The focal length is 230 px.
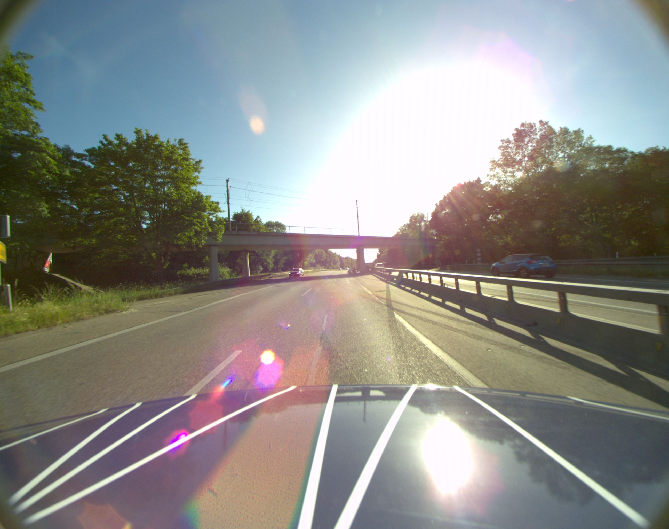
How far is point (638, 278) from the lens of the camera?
501 inches

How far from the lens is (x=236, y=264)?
166 feet

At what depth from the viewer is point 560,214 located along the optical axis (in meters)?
33.0

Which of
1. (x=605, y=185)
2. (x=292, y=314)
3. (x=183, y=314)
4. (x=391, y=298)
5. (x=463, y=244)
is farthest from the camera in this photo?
(x=463, y=244)

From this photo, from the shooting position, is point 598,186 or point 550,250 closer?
point 598,186

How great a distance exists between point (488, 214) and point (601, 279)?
99.9 feet

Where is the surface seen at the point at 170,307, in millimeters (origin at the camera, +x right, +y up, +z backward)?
(-7494, -1827, -10673)

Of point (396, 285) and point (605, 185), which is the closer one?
point (396, 285)

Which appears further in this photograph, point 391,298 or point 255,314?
point 391,298

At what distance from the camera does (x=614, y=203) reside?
26.9 metres

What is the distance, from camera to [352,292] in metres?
14.0

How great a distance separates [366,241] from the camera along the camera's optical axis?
43881 mm

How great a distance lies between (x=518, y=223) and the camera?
37371mm

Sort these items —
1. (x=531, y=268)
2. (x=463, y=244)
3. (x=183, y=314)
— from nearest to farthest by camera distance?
(x=183, y=314) < (x=531, y=268) < (x=463, y=244)

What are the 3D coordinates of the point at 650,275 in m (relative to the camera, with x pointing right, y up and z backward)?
(16.54, -0.47, -12.34)

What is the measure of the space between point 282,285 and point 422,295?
1296 cm

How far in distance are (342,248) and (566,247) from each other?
3566cm

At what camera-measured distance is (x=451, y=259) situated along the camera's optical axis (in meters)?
53.4

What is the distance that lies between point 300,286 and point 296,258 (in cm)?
5787

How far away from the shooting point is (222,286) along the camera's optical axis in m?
23.3

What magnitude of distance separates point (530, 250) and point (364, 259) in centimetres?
2630

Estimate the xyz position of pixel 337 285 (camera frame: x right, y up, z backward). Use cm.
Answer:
(15, -147, -1937)

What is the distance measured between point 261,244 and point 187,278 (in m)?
12.1
